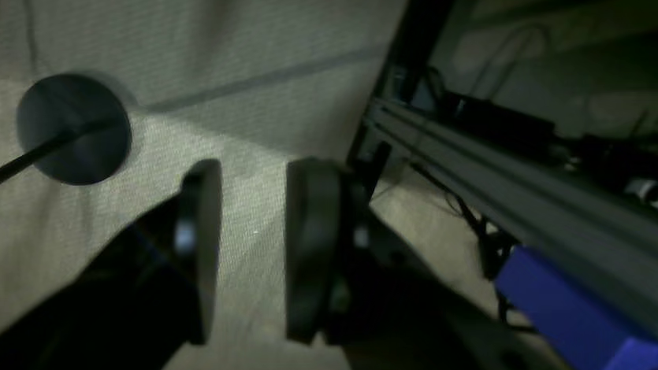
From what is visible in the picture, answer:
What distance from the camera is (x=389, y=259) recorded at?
84mm

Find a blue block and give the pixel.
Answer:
(585, 330)

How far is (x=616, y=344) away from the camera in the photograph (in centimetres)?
23.5

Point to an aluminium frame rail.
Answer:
(585, 220)

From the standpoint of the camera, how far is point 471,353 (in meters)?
0.061

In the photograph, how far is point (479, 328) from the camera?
0.067 m
